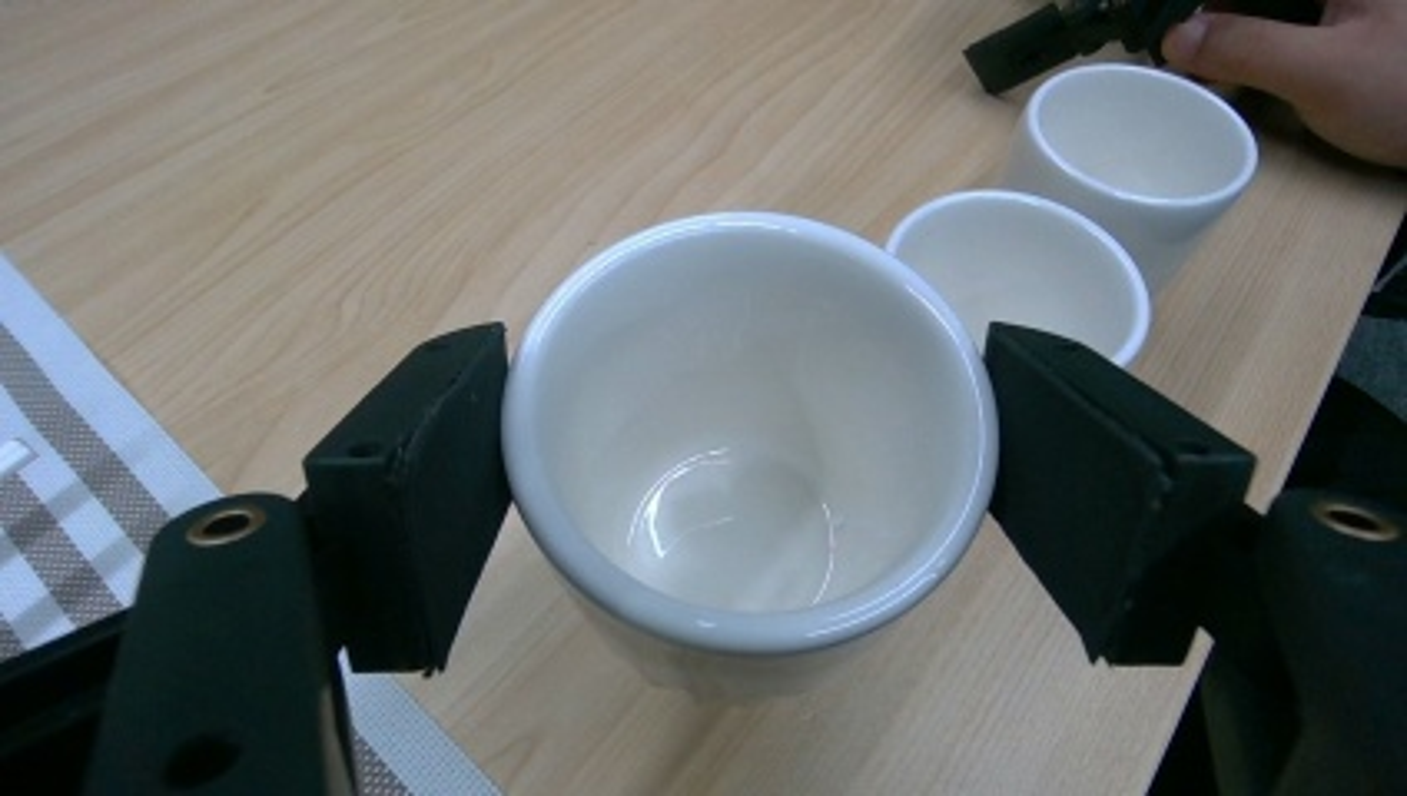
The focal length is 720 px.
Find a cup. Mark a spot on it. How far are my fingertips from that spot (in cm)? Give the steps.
Where the fingertips would meet: pixel (735, 367), depth ≈ 10.8 cm
Cup: pixel (748, 422), depth ≈ 14.1 cm
Ahead = object depth − fingertip depth = 14.1 − 10.8 = 3.3 cm
Right of the fingertips ≈ 0.4 cm
Down from the fingertips ≈ 0.9 cm
Straight-line distance = √(ahead² + right² + down²) = √(3.3² + 0.4² + 0.9²) = 3.4 cm
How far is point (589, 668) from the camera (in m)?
0.19
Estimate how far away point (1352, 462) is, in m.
0.34
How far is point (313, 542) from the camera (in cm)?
7.2
